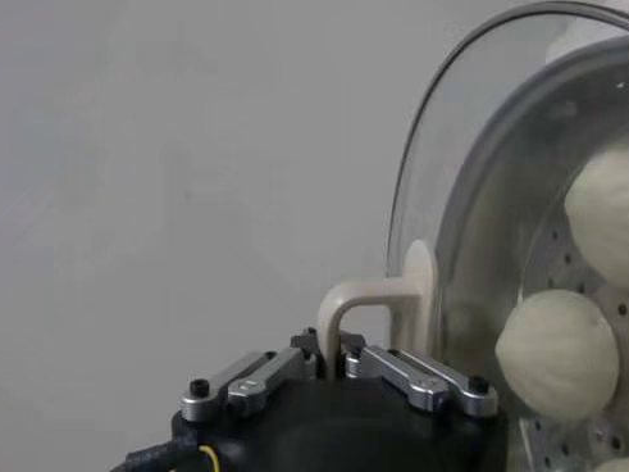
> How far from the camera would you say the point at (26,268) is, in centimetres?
48.1 centimetres.
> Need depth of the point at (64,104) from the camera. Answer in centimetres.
49.0 centimetres.
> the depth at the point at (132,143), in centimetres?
49.2 centimetres.
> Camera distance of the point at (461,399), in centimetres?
15.7 centimetres.
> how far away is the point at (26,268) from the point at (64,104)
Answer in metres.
0.199 metres.
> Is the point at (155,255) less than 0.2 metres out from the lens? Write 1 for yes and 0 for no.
0
